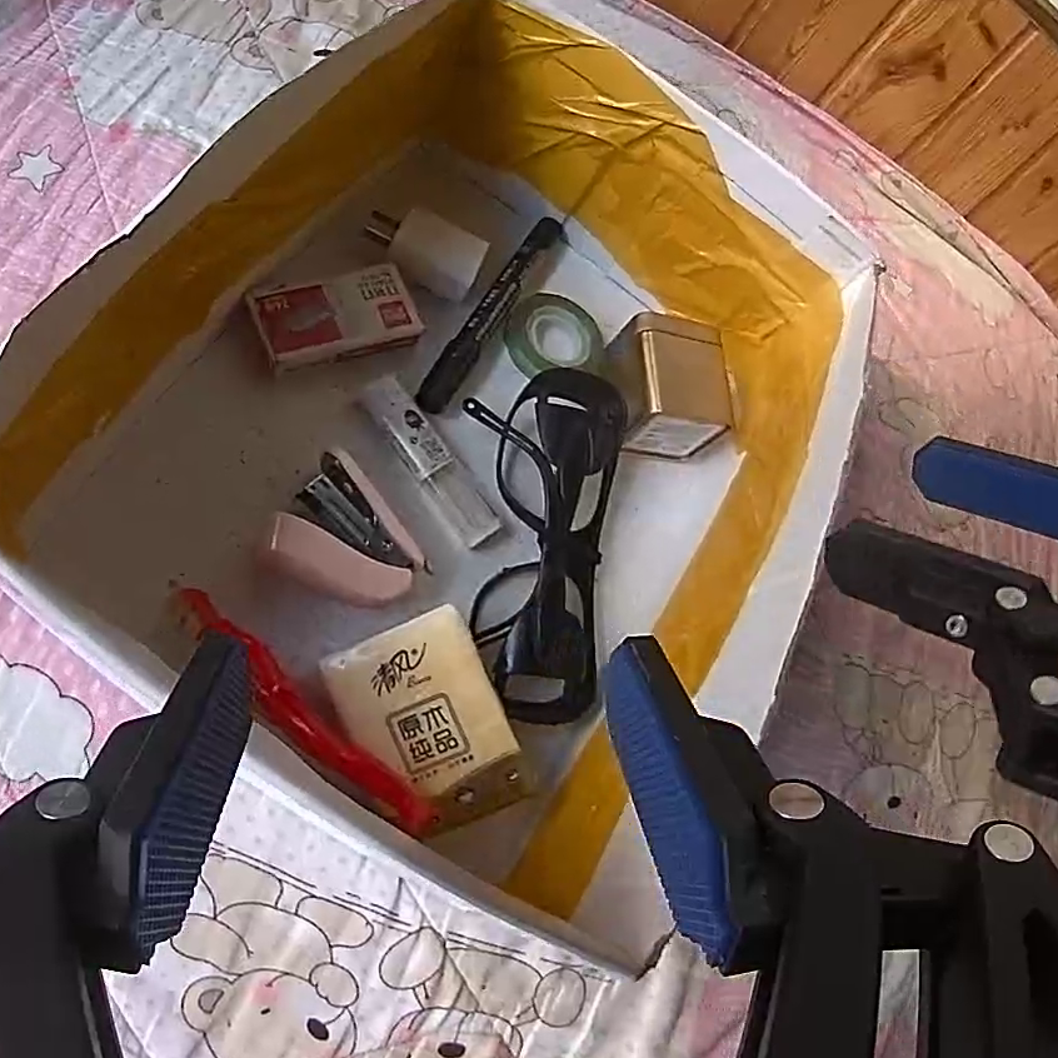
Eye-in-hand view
To focus on the green tape roll instead of the tissue pack, should a photographer set the lens nearer or farther?

Farther.

To slide the green tape roll until it touches the pink stapler, which way, right or left, must the green tape roll be pushed as seen in the image?

Left.

If the image were flipped top to bottom before planning, on which side, left or right, would the staple box at (337, 319) appear?

Left.

